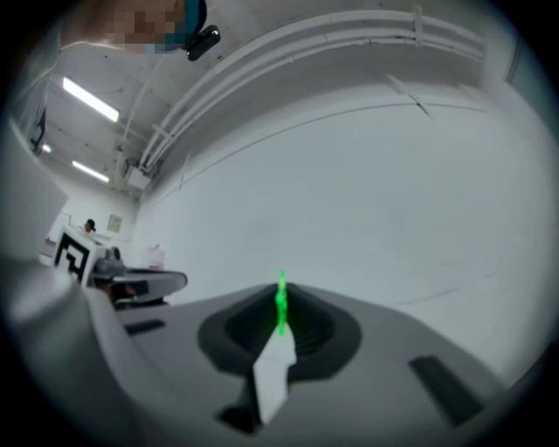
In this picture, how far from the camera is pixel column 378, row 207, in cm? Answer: About 46.8 centimeters
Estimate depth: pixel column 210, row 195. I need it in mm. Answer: About 989 millimeters
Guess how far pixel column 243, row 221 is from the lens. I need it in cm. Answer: About 75.2 centimeters
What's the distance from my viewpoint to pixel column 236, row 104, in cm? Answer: About 154.9 centimeters
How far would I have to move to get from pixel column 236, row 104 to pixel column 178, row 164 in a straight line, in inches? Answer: About 54.2 inches
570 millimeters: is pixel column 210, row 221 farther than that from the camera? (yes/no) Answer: Yes
